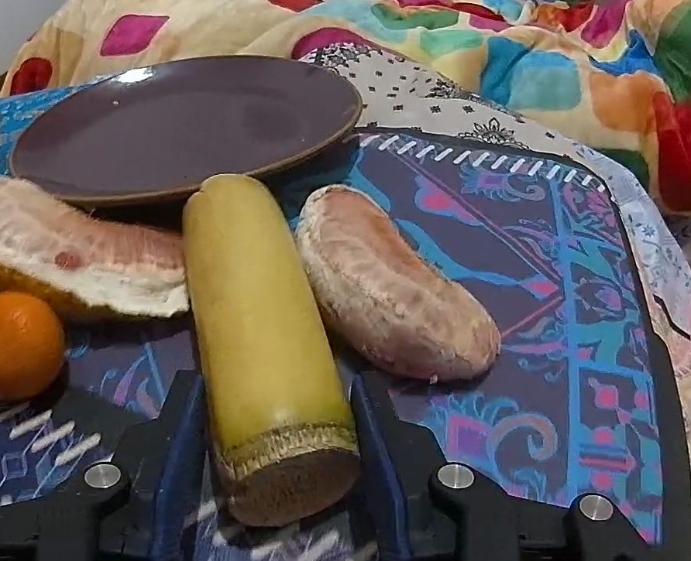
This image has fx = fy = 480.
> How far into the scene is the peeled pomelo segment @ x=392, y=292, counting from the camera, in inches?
Close to 5.5 inches.
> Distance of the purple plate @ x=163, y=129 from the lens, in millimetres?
Roughly 250 millimetres from the viewpoint.
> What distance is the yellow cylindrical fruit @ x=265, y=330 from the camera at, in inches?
It's roughly 4.5 inches from the lens.
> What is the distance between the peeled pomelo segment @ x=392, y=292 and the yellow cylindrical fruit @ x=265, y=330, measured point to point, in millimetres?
Looks like 43 millimetres.
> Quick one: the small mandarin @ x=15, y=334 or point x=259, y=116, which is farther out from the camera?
It's point x=259, y=116.
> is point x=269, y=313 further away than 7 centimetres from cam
yep
